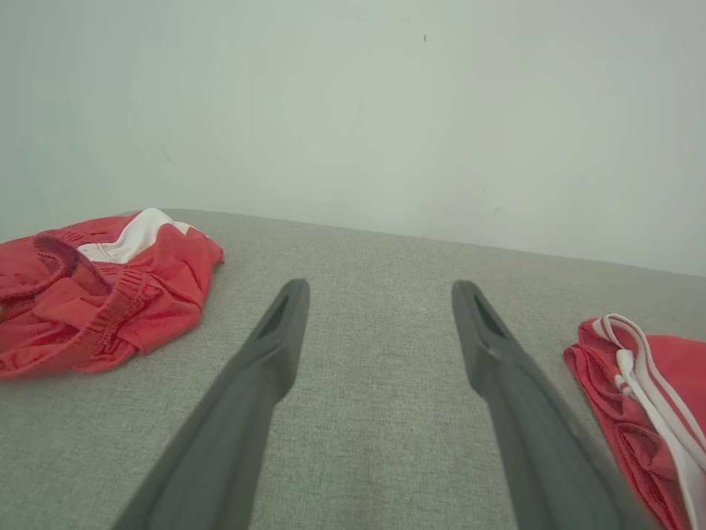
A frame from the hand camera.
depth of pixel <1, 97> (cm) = 59.1
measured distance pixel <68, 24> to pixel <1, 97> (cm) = 18.2
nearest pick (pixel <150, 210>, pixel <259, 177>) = pixel <150, 210>
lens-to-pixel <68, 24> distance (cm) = 54.1
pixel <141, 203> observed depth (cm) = 65.9
